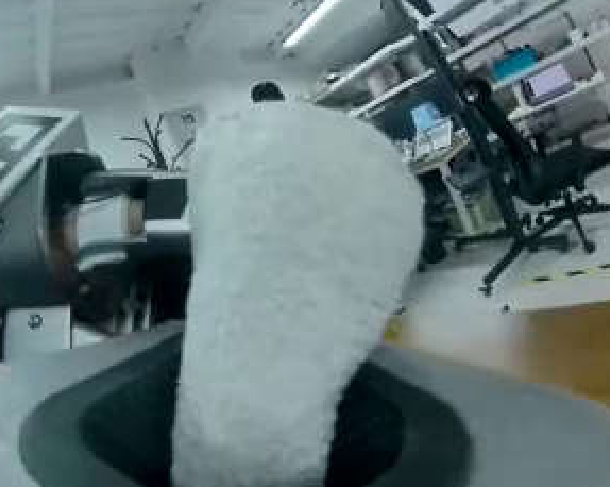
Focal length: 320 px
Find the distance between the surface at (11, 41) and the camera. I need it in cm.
152
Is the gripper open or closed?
Closed on something
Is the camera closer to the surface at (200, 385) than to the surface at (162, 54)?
Yep.
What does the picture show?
A gripper holds up a pale, fuzzy piece of fabric in a workshop or office with shelves, a desk and a black chair behind it.
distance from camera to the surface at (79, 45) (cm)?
206
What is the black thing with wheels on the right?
An office chair
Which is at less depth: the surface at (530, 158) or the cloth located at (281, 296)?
cloth located at (281, 296)
